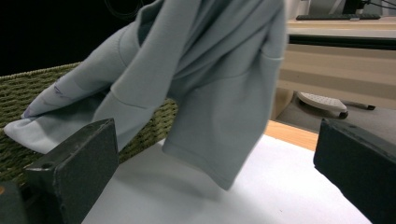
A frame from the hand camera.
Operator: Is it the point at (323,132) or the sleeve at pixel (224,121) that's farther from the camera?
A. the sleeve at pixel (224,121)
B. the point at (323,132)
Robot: A
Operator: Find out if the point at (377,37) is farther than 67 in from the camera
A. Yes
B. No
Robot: B
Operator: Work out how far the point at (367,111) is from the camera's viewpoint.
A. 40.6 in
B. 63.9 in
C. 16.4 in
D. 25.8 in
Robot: B
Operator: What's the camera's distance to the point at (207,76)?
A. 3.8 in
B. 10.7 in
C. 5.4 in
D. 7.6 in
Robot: D
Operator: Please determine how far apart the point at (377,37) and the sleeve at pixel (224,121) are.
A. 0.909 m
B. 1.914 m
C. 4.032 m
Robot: A
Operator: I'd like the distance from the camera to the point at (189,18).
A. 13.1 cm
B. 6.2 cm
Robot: A
